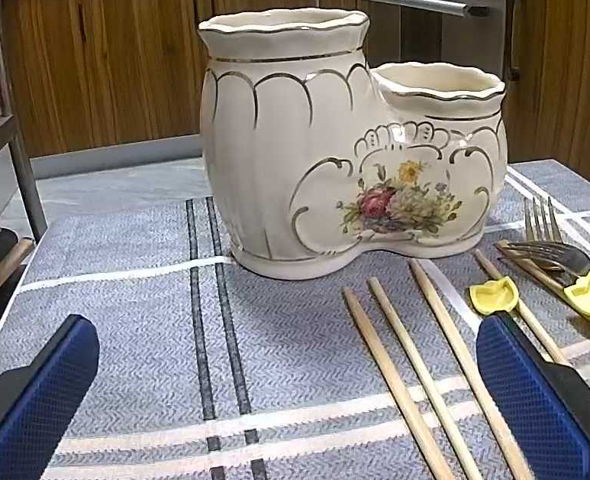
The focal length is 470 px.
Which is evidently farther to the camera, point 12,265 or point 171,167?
point 171,167

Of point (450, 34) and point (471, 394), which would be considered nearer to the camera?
point (471, 394)

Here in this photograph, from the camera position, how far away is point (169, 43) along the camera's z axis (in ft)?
4.884

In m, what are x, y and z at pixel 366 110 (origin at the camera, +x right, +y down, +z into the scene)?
(0.034, -0.061, 0.216)

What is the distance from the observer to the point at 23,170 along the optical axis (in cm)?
82.9

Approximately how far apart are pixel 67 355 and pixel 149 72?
1.618 metres

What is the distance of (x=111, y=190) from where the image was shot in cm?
152.8

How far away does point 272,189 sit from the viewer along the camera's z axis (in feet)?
0.710

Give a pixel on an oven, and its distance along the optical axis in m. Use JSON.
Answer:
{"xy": [434, 10], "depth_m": 0.746}

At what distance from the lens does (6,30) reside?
1.299 m

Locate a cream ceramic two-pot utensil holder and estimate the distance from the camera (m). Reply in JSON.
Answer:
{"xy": [349, 146], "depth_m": 0.213}

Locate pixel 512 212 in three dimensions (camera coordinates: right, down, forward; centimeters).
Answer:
(15.2, -1.7, 30.4)

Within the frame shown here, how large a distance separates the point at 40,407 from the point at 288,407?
117 mm

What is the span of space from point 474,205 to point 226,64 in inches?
5.81

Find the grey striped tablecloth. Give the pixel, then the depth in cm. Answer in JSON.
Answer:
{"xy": [151, 378], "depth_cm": 19.4}

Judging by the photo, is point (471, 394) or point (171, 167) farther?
point (171, 167)

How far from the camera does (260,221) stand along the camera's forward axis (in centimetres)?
23.1

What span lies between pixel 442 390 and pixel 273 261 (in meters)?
0.112

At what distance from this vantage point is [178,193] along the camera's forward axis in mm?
1491

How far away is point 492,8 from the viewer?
25.20 inches
